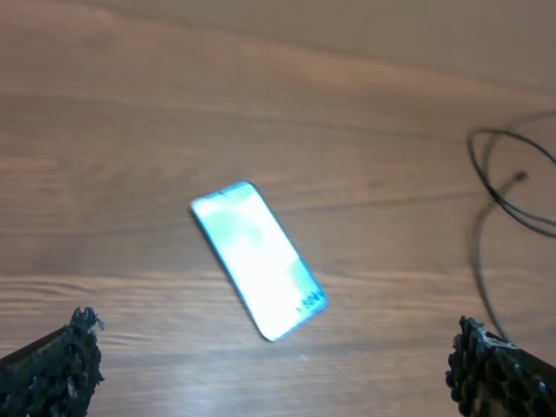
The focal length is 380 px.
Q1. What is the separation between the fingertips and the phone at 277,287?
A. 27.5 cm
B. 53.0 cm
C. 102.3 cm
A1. A

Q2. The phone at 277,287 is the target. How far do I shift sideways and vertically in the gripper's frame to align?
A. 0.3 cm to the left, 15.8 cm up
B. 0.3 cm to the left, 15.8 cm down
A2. B

